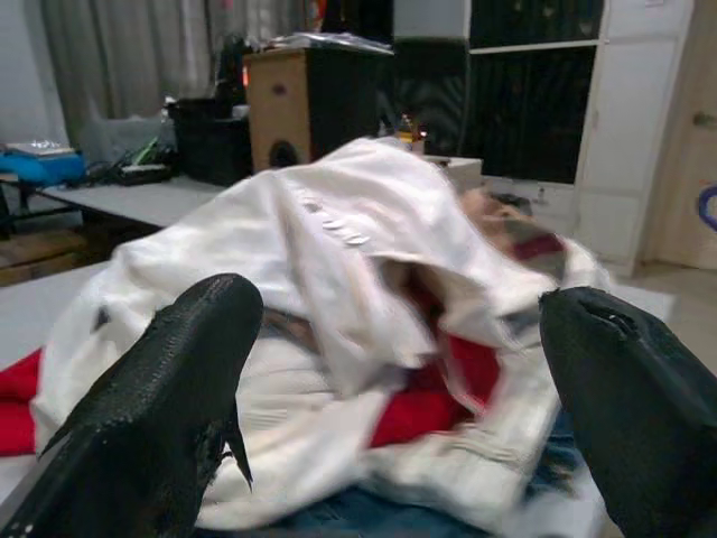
What's the depth to pixel column 254, row 513?
Answer: Roughly 8.8 in
What's the depth to pixel column 412, row 287?
Answer: Roughly 11.8 in
What's the depth to pixel column 316, row 395?
Answer: Roughly 10.9 in
What's the depth to pixel column 630, row 446?
Answer: Roughly 2.8 in
What's the depth to pixel column 9, row 369?
Answer: Roughly 16.0 in
What's the depth to pixel column 355, row 165?
Answer: Roughly 14.8 in
If you stretched a string from pixel column 355, row 165 straight to pixel column 412, row 287, how long would it be?
Answer: Roughly 5.1 in
